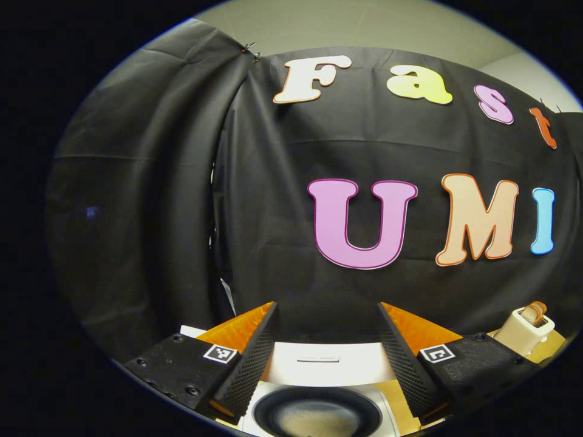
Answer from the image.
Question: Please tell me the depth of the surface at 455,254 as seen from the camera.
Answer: 38.5cm or so.

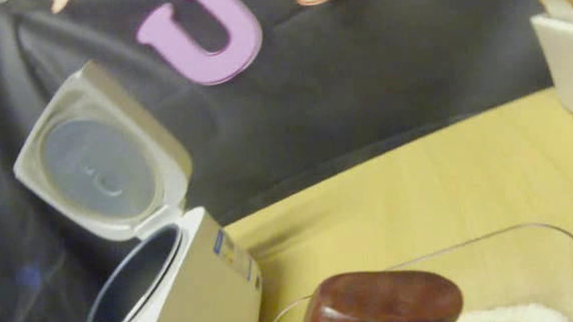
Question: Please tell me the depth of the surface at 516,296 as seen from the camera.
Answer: 19.6cm or so.

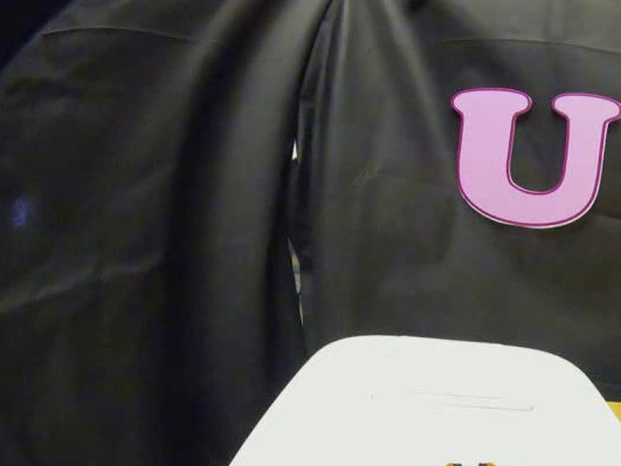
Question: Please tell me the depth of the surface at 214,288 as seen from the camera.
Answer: 61.8cm or so.

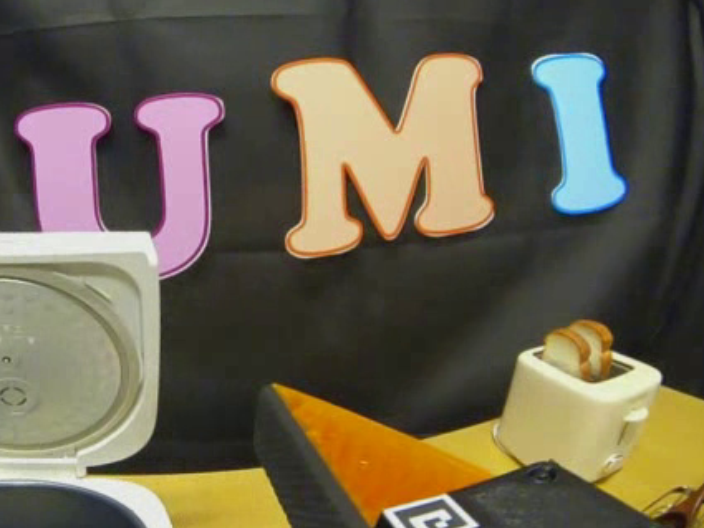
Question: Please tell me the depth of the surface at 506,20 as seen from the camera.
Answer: 78.0cm or so.

